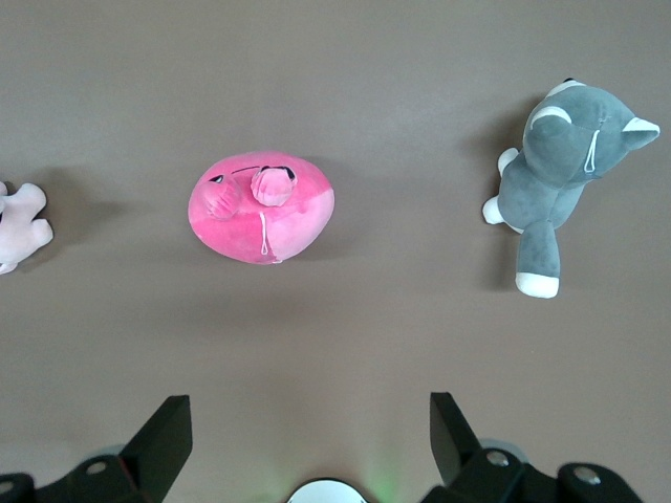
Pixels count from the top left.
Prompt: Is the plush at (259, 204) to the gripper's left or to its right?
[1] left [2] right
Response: 1

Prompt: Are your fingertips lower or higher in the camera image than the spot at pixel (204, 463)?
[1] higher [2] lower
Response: 1

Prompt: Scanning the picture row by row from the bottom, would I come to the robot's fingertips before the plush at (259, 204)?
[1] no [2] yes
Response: 2

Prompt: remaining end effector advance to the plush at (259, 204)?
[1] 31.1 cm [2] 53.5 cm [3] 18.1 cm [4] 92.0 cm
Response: 1

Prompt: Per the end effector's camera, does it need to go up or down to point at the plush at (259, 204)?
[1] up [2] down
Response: 1

